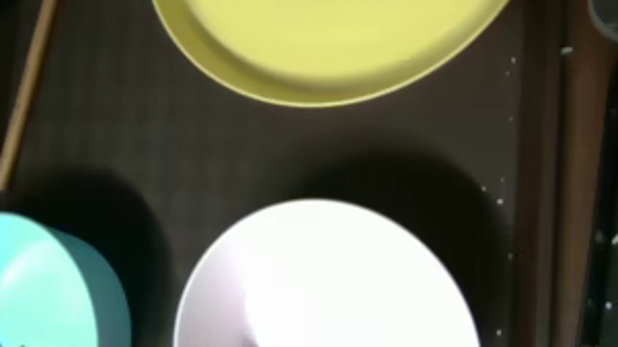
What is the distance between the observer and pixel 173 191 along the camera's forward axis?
328 mm

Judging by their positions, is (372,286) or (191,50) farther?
(191,50)

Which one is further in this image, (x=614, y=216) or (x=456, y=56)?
(x=456, y=56)

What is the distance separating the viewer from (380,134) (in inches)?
11.71

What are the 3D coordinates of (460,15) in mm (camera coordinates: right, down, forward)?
(63, -67, 287)

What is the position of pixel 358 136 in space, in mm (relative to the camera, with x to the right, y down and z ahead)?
(21, -17, 300)

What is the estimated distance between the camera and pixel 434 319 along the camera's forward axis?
280 millimetres

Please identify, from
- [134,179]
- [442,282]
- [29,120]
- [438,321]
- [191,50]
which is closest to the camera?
[442,282]

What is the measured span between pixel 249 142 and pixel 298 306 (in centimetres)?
8.0

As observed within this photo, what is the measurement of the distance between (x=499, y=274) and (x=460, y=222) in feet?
0.083

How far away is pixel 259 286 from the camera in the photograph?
297 millimetres

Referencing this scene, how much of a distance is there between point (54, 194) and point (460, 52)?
8.67 inches

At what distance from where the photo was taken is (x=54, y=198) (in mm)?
350

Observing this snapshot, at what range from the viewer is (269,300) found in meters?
0.301

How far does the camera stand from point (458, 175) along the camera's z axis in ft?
0.938

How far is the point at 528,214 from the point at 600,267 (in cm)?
3.2

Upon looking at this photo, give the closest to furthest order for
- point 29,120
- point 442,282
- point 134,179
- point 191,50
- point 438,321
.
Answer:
point 442,282, point 438,321, point 191,50, point 134,179, point 29,120

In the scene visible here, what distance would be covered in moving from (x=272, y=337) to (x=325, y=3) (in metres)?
0.155

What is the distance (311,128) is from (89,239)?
0.436ft

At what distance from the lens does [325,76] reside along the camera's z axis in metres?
0.305

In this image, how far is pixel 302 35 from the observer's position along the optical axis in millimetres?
311

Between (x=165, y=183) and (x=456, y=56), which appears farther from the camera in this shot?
(x=165, y=183)

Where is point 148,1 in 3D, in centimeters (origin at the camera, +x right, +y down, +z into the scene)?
(-8.4, -9.0, 34.1)
